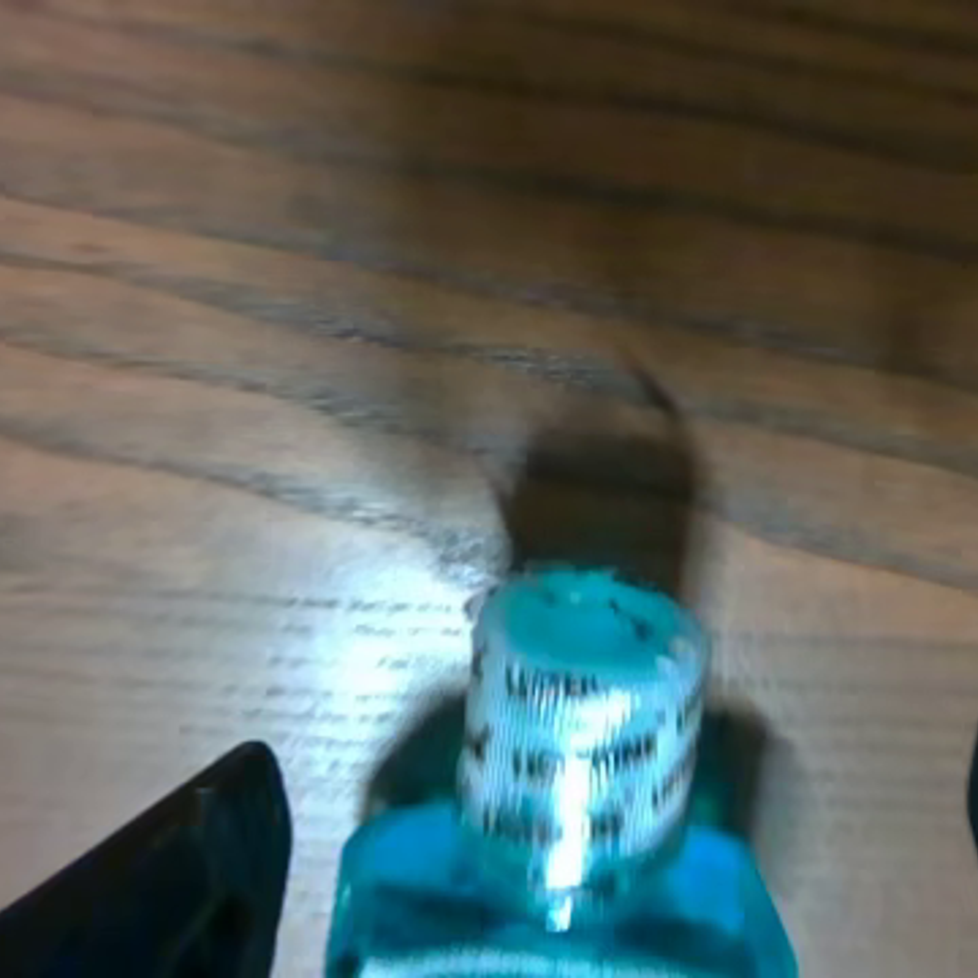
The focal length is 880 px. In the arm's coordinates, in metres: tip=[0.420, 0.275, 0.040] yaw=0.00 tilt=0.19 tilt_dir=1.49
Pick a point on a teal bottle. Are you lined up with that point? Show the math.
Teal bottle: pixel (539, 878)
Going straight down, the gripper lands at: (603, 756)
Error right in the image ≈ -0.008 m
Error up in the image ≈ -0.019 m
Image right, in the arm's axes = (cos(yaw), sin(yaw)) = (cos(0.00), sin(0.00)) = (1.000, 0.000)
Image up, in the arm's axes = (-sin(yaw), cos(yaw)) = (0.000, 1.000)
Move = error right × image right + error up × image up = -0.008 × (1.000, 0.000) + (-0.019) × (0.000, 1.000) = (-0.008, -0.019) m
Goal = tip + move = (0.420, 0.275) + (-0.008, -0.019) = (0.412, 0.256) m
Distance to move = √((-0.008)² + (-0.019)²) = 0.021 m
Lined up (within 0.02 m)? 0.021 ≥ 0.02, so no
